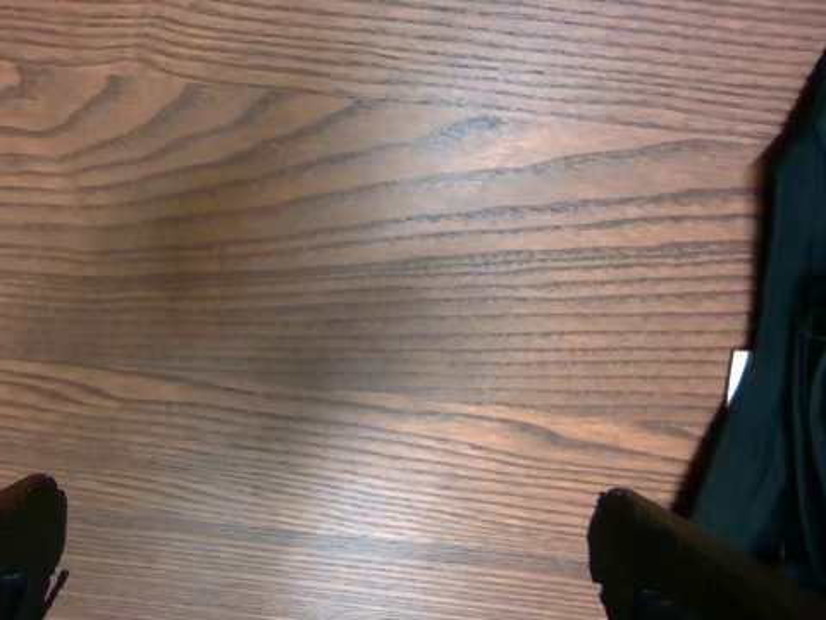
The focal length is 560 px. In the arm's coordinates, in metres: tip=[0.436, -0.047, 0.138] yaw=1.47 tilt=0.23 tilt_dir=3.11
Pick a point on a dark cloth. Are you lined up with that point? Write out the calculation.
Dark cloth: at (787, 505)
Going straight down, the gripper lands at: (335, 314)
Error right in the picture ≈ 0.204 m
Error up in the picture ≈ -0.083 m
Picture right, in the arm's axes = (cos(yaw), sin(yaw)) = (cos(1.47), sin(1.47)) = (0.101, 0.995)
Picture up, in the arm's axes = (-sin(yaw), cos(yaw)) = (-0.995, 0.101)
Move = error right * picture right + error up * picture up = 0.204 * (0.101, 0.995) + (-0.083) * (-0.995, 0.101) = (0.103, 0.195) m
New position = tip + move = (0.436, -0.047) + (0.103, 0.195) = (0.539, 0.148) m
Length of the move = sqrt(0.103^2 + 0.195^2) = 0.221 m
Lined up (within 0.02 m)? 0.221 >= 0.02, so no
